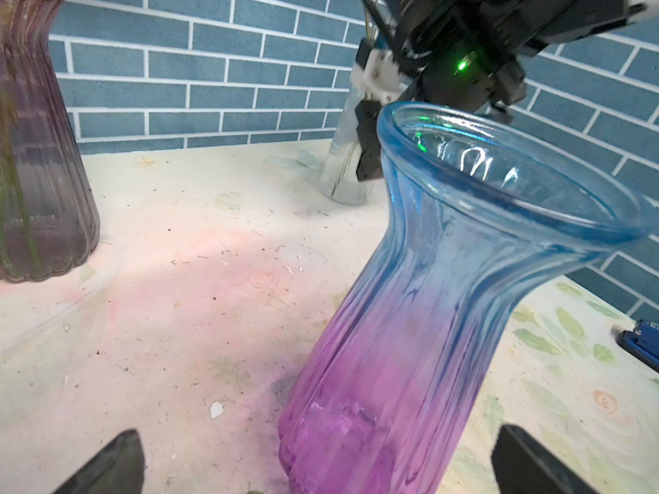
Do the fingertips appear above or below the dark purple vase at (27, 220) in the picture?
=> below
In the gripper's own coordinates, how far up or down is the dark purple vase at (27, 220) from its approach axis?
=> down 0.037 m
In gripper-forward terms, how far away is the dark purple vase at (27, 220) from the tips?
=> 0.200 m
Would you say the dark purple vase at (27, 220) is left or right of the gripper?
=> left
